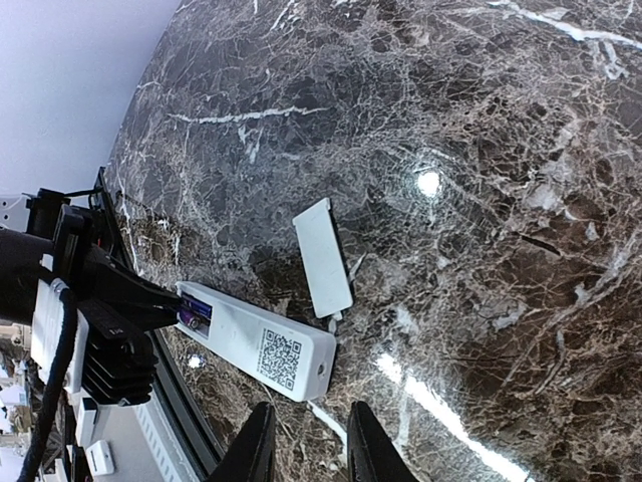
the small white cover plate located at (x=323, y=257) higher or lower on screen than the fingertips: higher
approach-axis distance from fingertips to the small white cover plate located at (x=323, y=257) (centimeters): 9.8
